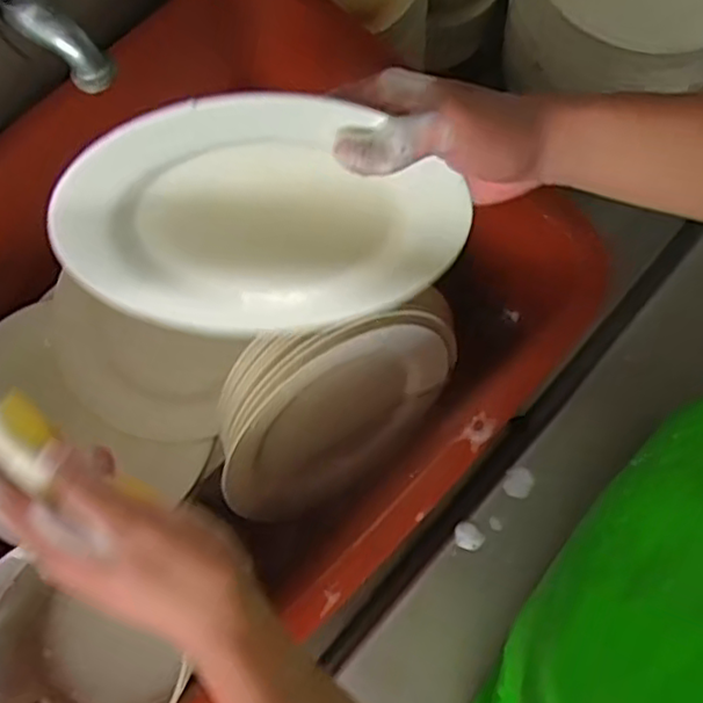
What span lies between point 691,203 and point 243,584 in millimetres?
302

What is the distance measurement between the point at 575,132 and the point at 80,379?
0.496 metres

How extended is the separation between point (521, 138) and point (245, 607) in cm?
25.7

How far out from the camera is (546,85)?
77.2 centimetres

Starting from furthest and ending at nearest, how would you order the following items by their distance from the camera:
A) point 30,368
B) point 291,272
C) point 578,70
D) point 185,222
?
1. point 578,70
2. point 30,368
3. point 291,272
4. point 185,222

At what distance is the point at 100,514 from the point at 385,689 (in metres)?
0.333

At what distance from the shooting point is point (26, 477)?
0.329 metres

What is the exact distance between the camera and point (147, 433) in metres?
0.680

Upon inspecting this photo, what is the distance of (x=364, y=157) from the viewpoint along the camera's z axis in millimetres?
349

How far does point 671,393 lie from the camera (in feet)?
2.025

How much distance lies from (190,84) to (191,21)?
0.055 m

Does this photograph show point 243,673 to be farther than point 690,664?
Yes

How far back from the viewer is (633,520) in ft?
1.141

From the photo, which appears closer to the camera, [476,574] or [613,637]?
[613,637]

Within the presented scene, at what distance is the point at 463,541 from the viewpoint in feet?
1.896

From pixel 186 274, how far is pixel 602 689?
1.098ft

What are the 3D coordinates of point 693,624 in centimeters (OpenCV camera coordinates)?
(11.8, 9.4, 25.1)

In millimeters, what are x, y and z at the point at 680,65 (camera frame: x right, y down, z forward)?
(320, -278, 706)

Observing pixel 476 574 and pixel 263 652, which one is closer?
pixel 263 652

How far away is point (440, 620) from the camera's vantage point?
0.567 m

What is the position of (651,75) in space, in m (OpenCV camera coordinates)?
(0.297, -0.273, 0.720)

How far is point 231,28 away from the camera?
625 mm

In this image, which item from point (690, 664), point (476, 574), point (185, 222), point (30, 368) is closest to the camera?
point (690, 664)
